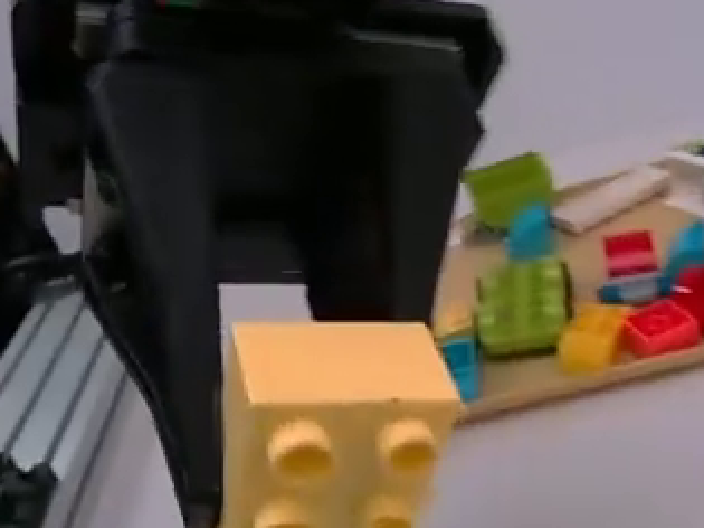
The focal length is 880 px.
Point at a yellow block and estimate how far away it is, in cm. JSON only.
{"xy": [340, 394], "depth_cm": 12.3}
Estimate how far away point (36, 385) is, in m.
0.705
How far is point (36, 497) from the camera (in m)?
0.533
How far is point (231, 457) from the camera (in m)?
0.130
